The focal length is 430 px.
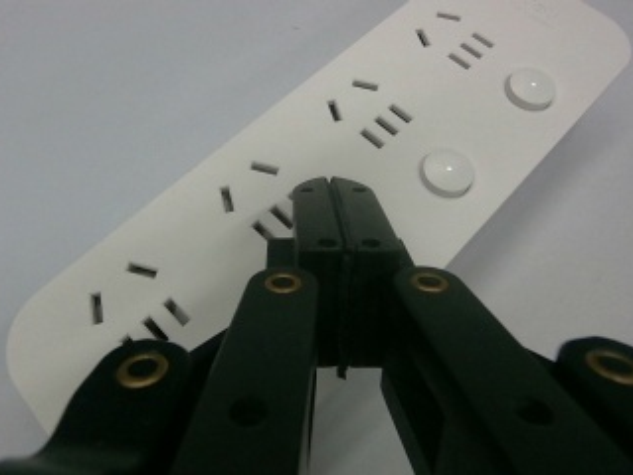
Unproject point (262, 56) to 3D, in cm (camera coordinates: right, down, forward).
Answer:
(-2.3, -7.5, 17.6)

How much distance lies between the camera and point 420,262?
110 millimetres

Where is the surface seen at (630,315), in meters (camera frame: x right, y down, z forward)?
(0.100, 0.025, 0.140)

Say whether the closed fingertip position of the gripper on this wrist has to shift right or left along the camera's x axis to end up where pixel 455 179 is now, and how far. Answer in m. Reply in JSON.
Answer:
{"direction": "right", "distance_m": 0.033}

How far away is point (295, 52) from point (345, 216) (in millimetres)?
115

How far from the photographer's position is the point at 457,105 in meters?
0.13

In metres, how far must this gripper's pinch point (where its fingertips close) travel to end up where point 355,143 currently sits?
0.04

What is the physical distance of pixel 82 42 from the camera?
0.17 meters

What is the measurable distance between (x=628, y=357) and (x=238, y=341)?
0.186 feet

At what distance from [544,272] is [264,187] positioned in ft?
0.32

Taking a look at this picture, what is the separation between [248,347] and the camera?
2.40 inches

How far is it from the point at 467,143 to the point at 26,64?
174 mm

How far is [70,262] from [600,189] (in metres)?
0.19

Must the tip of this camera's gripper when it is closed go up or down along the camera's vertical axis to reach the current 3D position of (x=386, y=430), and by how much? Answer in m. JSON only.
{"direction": "down", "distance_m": 0.048}

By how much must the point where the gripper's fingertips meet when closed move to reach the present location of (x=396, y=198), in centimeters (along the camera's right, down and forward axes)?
(1.6, -1.7, 0.4)

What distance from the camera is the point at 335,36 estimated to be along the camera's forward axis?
0.18 meters

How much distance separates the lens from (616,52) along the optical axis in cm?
14.2

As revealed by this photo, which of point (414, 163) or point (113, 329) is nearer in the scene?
point (113, 329)

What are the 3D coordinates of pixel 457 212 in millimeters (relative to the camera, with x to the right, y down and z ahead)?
(38, -7, 116)

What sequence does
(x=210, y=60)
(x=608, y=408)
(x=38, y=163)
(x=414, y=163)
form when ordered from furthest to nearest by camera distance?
(x=210, y=60) → (x=38, y=163) → (x=414, y=163) → (x=608, y=408)

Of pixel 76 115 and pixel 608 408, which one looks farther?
pixel 76 115

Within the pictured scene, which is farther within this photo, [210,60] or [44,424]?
[210,60]

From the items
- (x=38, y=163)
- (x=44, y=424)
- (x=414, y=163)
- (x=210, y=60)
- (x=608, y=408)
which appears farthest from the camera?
(x=210, y=60)

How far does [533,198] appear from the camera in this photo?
0.509ft

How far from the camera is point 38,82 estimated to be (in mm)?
165

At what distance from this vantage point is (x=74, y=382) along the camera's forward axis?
9.3 cm
